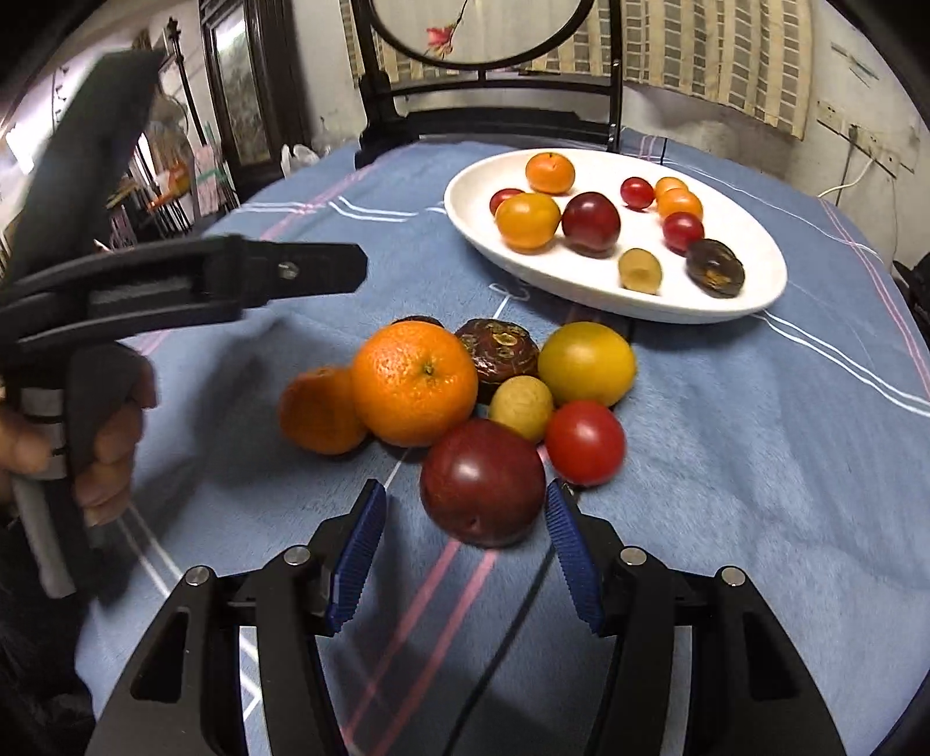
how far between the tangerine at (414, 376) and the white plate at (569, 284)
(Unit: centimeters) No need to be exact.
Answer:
Around 9 centimetres.
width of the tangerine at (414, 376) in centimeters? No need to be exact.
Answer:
Around 4 centimetres.
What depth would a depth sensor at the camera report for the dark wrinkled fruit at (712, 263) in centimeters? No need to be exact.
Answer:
Around 17 centimetres.
